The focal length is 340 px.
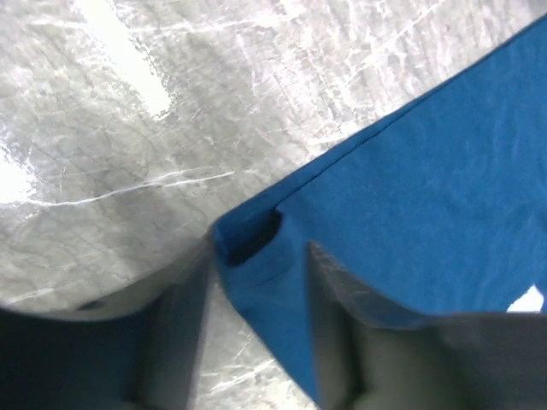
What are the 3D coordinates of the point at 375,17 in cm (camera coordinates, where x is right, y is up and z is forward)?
(6.0, 11.1, 19.3)

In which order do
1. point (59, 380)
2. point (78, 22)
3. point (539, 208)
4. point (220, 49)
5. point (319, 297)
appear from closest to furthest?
point (59, 380), point (319, 297), point (78, 22), point (220, 49), point (539, 208)

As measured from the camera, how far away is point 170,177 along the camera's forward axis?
0.160m

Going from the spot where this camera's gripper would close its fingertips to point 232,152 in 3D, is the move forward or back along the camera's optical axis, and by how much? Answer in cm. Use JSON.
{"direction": "forward", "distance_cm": 2.2}

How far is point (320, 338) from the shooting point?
0.333 ft

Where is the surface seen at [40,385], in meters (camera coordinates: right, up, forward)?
(-0.031, -0.024, 0.045)

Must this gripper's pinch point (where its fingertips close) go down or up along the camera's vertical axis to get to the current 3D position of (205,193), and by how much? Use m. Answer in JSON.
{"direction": "up", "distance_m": 0.025}

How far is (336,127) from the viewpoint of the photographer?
198 mm

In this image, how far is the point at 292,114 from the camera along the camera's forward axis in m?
0.183

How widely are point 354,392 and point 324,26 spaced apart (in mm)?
176

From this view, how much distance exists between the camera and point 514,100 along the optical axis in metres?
0.272

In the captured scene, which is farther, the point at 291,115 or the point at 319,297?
the point at 291,115

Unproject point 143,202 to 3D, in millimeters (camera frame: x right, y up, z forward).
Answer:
(-61, 2, 157)

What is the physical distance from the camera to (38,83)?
5.06 inches

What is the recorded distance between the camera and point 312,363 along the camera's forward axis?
0.234m

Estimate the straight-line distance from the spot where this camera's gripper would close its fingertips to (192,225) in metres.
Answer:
0.042

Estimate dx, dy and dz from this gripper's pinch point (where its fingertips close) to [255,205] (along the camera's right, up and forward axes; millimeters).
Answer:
(-4, 19, 36)

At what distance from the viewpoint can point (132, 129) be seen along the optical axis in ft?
0.484

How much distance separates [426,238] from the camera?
259 millimetres

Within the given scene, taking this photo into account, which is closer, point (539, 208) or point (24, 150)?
point (24, 150)

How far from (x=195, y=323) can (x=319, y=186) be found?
0.114m

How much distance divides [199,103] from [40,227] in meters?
0.088

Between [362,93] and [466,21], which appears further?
[466,21]

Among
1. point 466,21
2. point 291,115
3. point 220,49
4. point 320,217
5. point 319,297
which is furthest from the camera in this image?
point 466,21

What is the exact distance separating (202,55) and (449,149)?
7.60 inches

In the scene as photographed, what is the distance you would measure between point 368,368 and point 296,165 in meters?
0.146

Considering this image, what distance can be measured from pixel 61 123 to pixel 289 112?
0.353 ft
